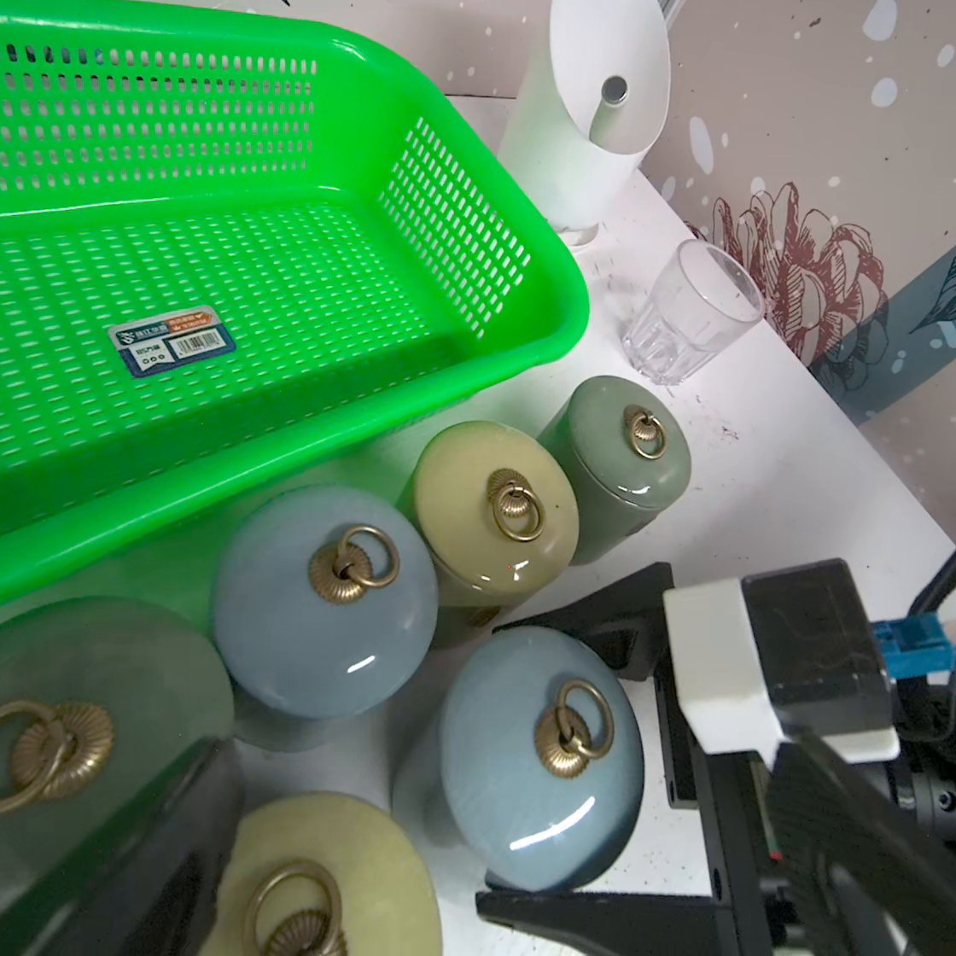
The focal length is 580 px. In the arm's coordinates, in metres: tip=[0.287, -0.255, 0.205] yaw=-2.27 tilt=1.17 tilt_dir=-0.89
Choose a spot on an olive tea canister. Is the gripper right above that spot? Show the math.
Olive tea canister: at (72, 702)
Where the gripper would land: (362, 825)
Error right in the image ≈ -0.083 m
Error up in the image ≈ 0.021 m
Image right, in the arm's axes = (cos(yaw), sin(yaw)) = (cos(-2.27), sin(-2.27)) = (-0.644, -0.765)
Image up, in the arm's axes = (-sin(yaw), cos(yaw)) = (0.765, -0.644)
Move = error right * image right + error up * image up = -0.083 * (-0.644, -0.765) + 0.021 * (0.765, -0.644) = (0.070, 0.050) m
Target = tip + move = (0.287, -0.255) + (0.070, 0.050) = (0.357, -0.205) m
Distance to move = sqrt(0.070^2 + 0.050^2) = 0.086 m
Lined up (within 0.02 m)? 0.086 >= 0.02, so no
